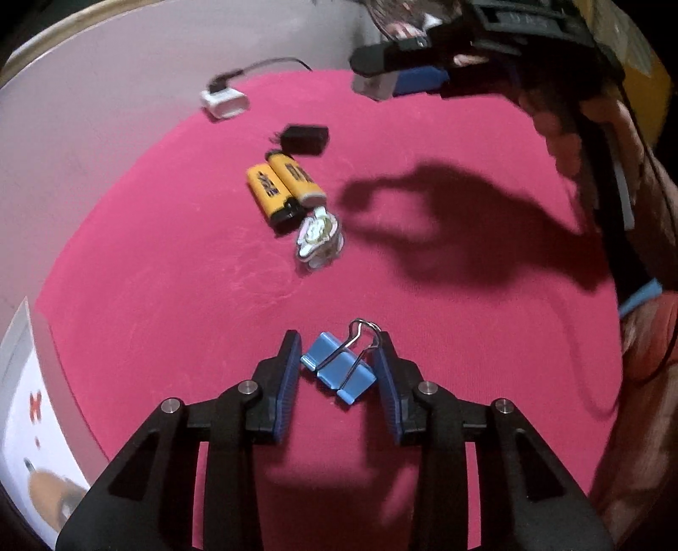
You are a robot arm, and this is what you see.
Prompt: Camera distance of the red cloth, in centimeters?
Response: about 15.1 centimeters

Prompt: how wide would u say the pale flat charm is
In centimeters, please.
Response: about 3.1 centimeters

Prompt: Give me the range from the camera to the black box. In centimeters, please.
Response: about 22.3 centimeters

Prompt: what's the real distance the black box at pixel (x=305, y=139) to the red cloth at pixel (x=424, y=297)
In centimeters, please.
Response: about 18.1 centimeters

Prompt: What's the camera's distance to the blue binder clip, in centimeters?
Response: about 11.8 centimeters

